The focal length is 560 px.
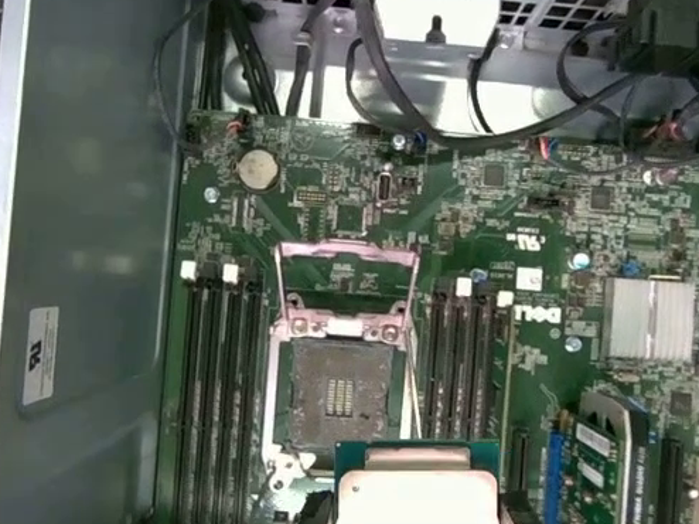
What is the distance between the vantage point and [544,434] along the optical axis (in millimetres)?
289

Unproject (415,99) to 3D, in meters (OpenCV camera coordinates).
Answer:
(0.037, -0.090, 0.313)

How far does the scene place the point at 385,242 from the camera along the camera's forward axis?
0.295m

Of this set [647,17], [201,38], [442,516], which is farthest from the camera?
[201,38]

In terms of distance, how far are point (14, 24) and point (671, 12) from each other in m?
0.231

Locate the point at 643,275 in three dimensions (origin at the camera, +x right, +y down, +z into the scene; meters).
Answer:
(0.158, 0.007, 0.291)

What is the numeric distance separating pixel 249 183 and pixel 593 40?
208mm

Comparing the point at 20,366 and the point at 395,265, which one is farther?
the point at 395,265

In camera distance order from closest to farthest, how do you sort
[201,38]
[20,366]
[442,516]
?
[442,516] → [20,366] → [201,38]

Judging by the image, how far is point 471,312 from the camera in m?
0.286

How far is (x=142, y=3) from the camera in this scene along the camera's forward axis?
24.3 centimetres

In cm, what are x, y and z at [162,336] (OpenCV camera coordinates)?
(-9.5, 3.8, 29.0)

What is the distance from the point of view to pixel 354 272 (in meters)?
0.295

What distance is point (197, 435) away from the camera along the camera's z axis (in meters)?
0.288

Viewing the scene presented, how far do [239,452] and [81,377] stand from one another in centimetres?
10.2

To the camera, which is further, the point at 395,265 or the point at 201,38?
the point at 201,38

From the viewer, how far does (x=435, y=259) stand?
0.294 meters

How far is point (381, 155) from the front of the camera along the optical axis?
298 mm

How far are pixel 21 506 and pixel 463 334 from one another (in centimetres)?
19.9

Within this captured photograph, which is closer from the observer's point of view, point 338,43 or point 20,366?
point 20,366

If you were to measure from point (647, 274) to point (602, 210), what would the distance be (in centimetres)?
4.2

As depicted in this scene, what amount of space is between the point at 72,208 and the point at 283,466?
0.163 m

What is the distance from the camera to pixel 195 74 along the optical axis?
12.34 inches
